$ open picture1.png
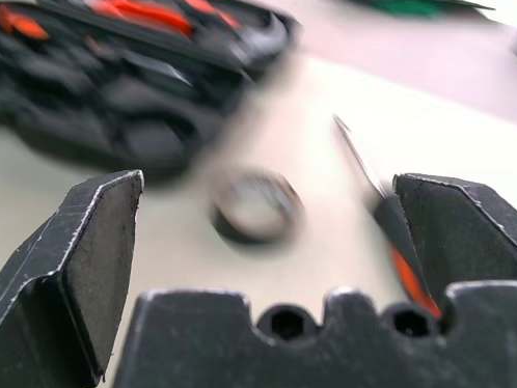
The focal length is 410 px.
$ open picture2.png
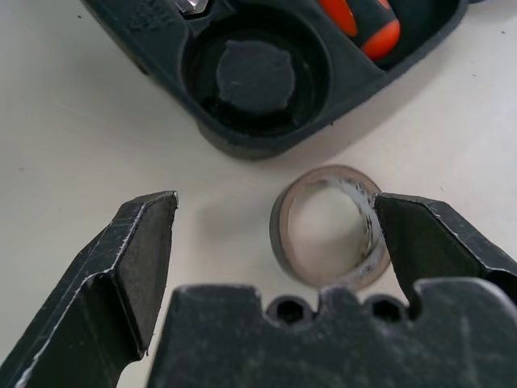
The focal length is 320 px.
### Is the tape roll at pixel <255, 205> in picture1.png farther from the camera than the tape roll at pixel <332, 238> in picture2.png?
Yes.

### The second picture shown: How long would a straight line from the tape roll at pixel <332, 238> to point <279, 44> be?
~3.1in.

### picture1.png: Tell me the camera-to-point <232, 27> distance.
~14.6in.

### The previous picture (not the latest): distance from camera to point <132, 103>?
~10.1in.

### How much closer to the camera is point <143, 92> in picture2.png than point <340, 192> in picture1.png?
5.3in.

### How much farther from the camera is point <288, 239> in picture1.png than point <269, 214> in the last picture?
3.9in.

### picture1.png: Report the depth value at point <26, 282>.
~2.2in.

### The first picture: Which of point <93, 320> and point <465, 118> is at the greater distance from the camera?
Point <465, 118>.

